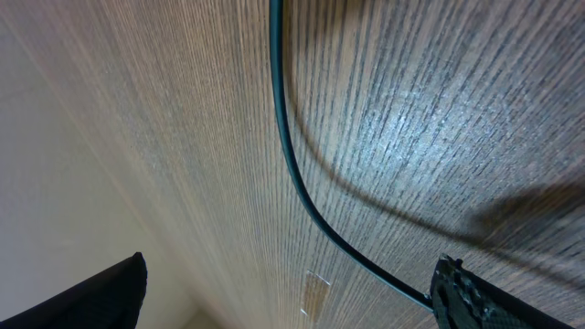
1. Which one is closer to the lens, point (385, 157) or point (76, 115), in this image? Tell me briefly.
Point (385, 157) is in front.
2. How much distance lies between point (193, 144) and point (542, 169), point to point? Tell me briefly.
I'd say 17.0 cm.
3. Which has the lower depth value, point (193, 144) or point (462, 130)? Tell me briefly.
Going with point (462, 130).
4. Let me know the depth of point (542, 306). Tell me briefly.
Maybe 9.4 cm.
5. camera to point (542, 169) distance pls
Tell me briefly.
Approximately 7.0 cm.
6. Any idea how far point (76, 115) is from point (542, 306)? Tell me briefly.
My estimate is 44.0 cm.
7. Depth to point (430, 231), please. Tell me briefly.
Roughly 10.5 cm.
